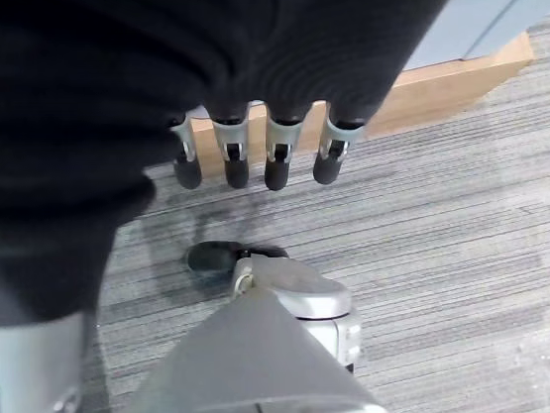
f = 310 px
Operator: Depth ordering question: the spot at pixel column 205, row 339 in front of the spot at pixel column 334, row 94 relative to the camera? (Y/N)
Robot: N
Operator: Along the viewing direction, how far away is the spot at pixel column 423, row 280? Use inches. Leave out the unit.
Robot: 22.4
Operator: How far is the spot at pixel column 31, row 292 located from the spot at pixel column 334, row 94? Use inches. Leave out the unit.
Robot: 3.9
